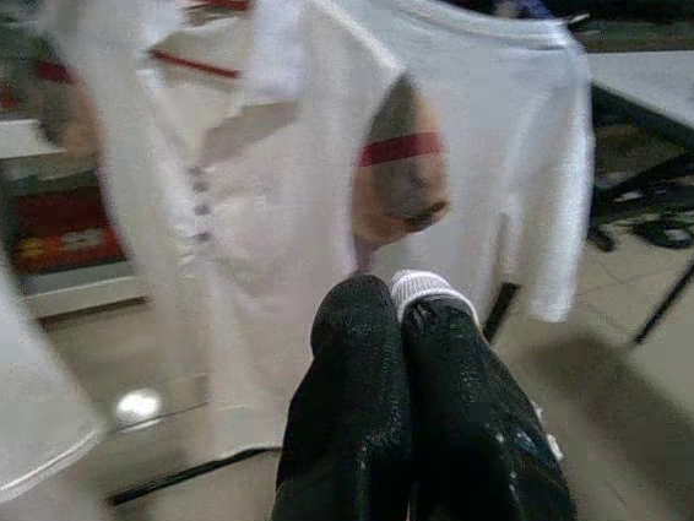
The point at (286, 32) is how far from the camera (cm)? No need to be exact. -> Approx. 36 cm.
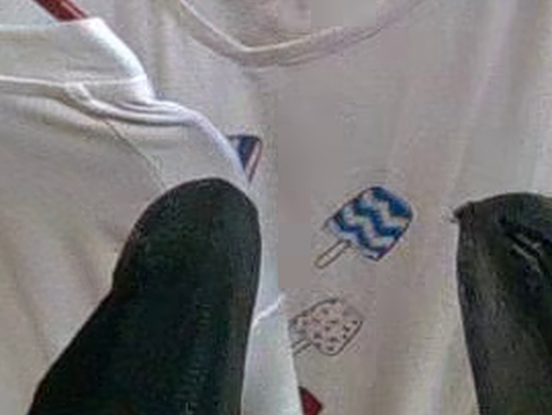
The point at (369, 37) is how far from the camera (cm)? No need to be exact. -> Approx. 36 cm.
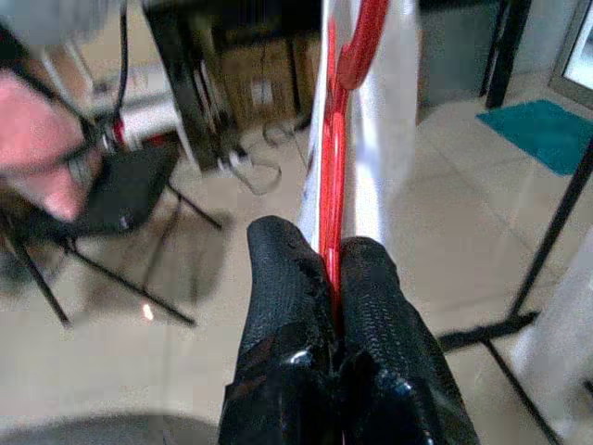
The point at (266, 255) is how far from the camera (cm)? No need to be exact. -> Approx. 8 cm.
